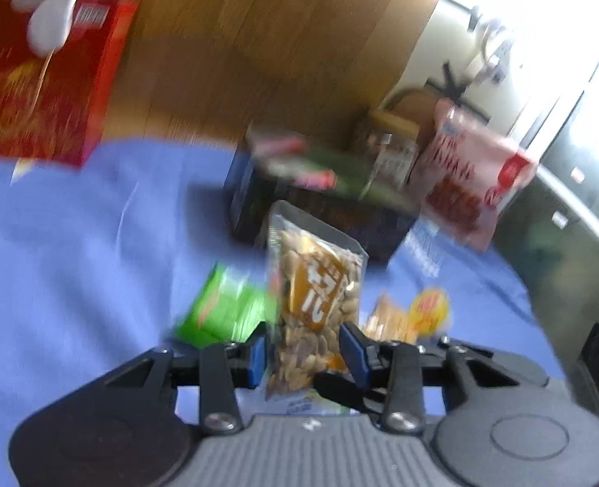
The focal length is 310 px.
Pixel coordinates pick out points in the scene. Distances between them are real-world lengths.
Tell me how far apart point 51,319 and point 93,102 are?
22.2 cm

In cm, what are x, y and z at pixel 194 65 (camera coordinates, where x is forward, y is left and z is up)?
(35.1, 14.4, 24.3)

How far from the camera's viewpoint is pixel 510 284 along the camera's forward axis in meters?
0.52

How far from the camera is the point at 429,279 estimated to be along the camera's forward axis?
381 mm

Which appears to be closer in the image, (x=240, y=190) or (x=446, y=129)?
(x=240, y=190)

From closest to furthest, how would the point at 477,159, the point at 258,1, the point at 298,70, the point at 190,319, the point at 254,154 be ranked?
the point at 190,319 < the point at 254,154 < the point at 258,1 < the point at 298,70 < the point at 477,159

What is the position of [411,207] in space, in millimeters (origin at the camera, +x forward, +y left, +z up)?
(337, -128, 42)

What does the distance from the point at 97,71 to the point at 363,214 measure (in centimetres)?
31.5

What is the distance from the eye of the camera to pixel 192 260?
248 millimetres

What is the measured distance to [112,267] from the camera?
20.4 centimetres

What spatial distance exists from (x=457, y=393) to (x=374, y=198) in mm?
251

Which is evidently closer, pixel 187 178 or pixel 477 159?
pixel 187 178

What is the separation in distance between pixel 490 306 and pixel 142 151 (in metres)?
0.55

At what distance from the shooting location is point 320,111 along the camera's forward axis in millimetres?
460

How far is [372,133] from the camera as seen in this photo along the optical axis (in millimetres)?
444

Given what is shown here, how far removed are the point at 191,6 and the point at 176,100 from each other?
138mm

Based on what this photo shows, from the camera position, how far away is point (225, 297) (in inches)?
8.48

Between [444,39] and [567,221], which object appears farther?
[567,221]

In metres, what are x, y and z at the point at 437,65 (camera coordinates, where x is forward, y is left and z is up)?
(0.455, -0.248, 0.330)

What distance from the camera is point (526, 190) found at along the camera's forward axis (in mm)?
590

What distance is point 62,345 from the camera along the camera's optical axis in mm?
144

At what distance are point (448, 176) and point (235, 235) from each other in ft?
1.36

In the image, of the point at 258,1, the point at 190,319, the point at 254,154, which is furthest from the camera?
the point at 258,1
